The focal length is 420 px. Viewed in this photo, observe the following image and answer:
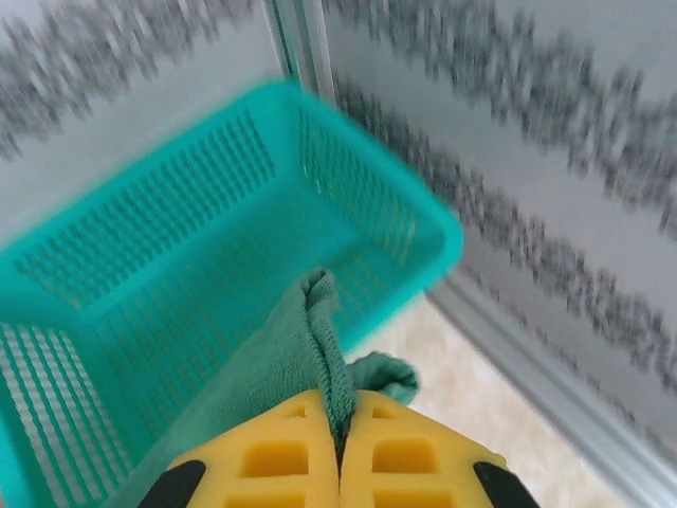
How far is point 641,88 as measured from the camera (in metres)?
0.19

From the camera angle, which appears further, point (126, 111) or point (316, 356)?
point (126, 111)

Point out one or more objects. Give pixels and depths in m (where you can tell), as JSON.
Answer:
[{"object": "patterned wall", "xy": [528, 137], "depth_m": 0.265}, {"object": "teal mesh basket", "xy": [136, 275]}]

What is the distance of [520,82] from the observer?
0.24m

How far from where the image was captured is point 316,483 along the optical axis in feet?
0.19

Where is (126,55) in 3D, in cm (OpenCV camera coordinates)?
(-16.2, -15.5, 31.4)

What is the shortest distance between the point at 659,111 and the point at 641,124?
0.42 inches

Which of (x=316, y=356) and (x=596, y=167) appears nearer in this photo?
(x=316, y=356)

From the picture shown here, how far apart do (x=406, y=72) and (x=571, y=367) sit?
1.022 ft

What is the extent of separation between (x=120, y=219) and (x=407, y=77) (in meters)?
0.29

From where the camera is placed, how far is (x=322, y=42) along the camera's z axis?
38.9cm

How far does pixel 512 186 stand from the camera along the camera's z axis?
1.016ft

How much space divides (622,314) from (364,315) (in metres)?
0.19

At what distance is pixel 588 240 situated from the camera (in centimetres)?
28.0

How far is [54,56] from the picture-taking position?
284 millimetres

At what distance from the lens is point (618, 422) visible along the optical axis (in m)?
0.36

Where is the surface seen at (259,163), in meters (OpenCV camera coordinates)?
(-0.086, -0.104, 0.455)

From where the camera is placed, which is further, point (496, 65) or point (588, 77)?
point (496, 65)
